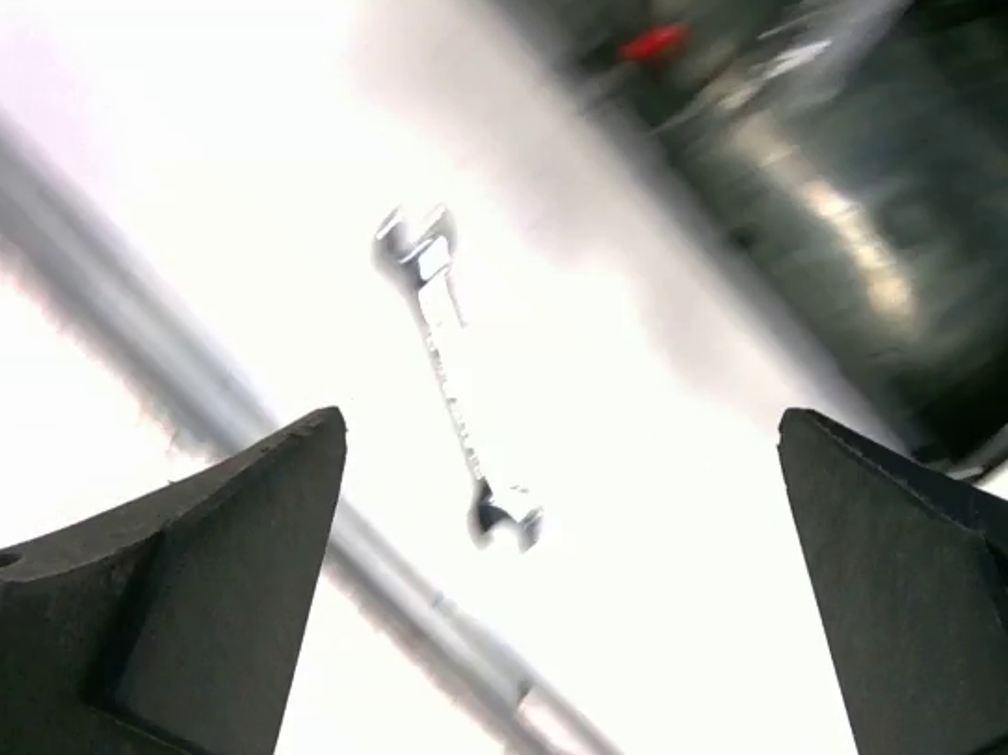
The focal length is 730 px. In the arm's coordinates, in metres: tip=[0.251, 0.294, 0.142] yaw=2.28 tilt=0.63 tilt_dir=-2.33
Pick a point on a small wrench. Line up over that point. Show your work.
Small wrench: pixel (419, 257)
Going straight down, the gripper lands at: (593, 291)
Offset right in the picture ≈ -0.071 m
Offset up in the picture ≈ 0.014 m
Picture right, in the arm's axes = (cos(yaw), sin(yaw)) = (cos(2.28), sin(2.28)) = (-0.651, 0.759)
Picture up, in the arm's axes = (-sin(yaw), cos(yaw)) = (-0.759, -0.651)
Move = offset right × picture right + offset up × picture up = -0.071 × (-0.651, 0.759) + 0.014 × (-0.759, -0.651) = (0.036, -0.063) m
Goal = tip + move = (0.251, 0.294) + (0.036, -0.063) = (0.287, 0.231) m
Distance to move = √(0.036² + (-0.063)²) = 0.073 m
Lined up to begin with (within 0.02 m)? 0.073 ≥ 0.02, so no
